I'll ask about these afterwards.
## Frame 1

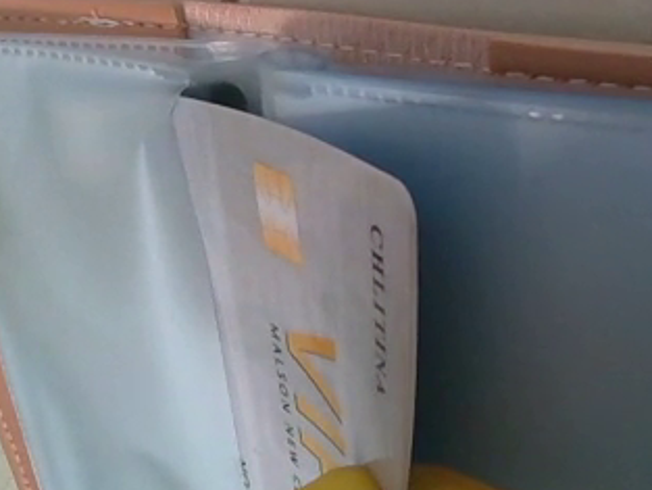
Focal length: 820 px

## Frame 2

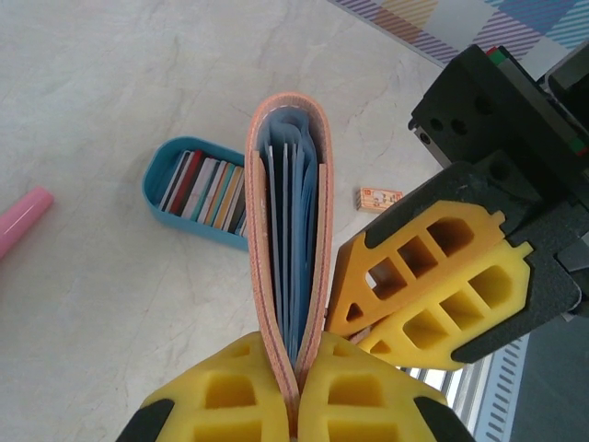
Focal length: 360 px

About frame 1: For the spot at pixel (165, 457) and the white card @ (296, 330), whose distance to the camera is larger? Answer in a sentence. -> Between the spot at pixel (165, 457) and the white card @ (296, 330), the one lying at greater depth is the spot at pixel (165, 457).
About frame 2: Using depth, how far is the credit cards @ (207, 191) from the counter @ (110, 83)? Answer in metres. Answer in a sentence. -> The segment joining the credit cards @ (207, 191) and the counter @ (110, 83) has a length of 0.213 m.
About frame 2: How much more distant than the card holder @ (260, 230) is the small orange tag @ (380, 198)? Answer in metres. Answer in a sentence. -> Behind the card holder @ (260, 230), at a greater camera distance, sits the small orange tag @ (380, 198), by 0.396 m.
